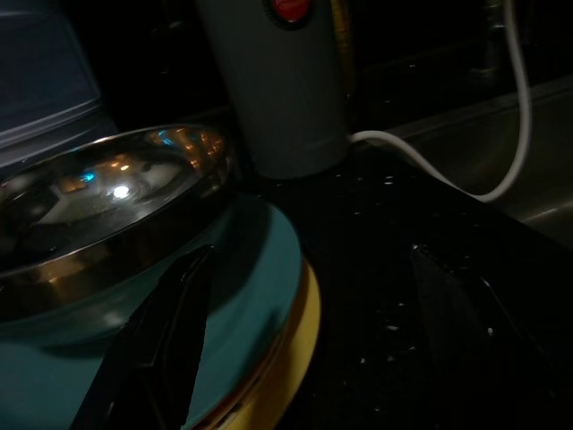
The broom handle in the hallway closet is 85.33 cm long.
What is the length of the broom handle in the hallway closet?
85.33 cm
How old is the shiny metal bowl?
Can't tell from the photo.
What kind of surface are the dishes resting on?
They're on a dark, speckled countertop beside a sink.
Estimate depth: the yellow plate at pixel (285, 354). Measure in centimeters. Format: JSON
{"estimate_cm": 16}
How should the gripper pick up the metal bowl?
Grip it gently by the rim and lift it straight up, so the dishes underneath don't shift.
